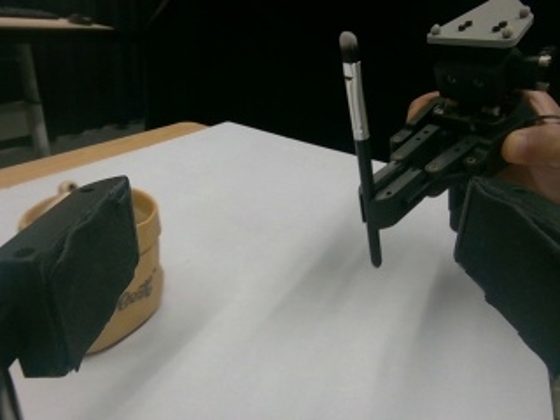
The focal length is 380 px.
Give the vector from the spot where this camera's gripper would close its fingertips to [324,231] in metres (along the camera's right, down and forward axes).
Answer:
(0.039, 0.021, 0.283)

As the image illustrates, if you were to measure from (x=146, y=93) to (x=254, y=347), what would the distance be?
4.785ft

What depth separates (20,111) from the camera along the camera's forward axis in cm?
158.0

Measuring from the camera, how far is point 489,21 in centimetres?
24.0

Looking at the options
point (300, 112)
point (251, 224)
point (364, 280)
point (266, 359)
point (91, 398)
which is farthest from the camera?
point (300, 112)

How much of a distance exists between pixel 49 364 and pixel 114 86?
8.479 feet

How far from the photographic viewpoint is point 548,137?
239mm

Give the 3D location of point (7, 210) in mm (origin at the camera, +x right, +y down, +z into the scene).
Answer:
(-263, 1, 357)

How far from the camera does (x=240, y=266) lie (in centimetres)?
32.5

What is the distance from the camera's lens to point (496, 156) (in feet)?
0.800

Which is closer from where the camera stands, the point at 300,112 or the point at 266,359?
the point at 266,359

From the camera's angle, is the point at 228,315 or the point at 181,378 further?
the point at 228,315

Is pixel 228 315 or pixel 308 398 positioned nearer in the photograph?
pixel 308 398

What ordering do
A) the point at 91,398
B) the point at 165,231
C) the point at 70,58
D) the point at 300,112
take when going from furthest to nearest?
the point at 70,58
the point at 300,112
the point at 165,231
the point at 91,398

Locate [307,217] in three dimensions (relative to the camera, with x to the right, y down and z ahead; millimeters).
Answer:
(29, 9, 419)

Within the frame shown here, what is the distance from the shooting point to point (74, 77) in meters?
2.109

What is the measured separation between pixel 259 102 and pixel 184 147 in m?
0.644

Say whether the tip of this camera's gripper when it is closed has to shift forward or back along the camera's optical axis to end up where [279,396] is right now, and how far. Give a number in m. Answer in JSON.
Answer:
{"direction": "forward", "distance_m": 0.107}

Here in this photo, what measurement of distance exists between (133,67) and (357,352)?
8.270ft

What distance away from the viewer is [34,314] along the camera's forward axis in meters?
0.062

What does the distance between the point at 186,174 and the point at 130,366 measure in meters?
0.298

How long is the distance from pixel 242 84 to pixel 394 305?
3.343 ft

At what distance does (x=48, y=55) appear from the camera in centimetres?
195.2

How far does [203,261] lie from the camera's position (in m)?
0.325

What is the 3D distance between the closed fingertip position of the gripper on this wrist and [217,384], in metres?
0.154

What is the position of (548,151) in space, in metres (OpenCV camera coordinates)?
(0.167, -0.036, 0.239)

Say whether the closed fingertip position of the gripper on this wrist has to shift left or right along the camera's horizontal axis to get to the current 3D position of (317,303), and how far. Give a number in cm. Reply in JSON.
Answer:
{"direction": "right", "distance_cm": 2.2}
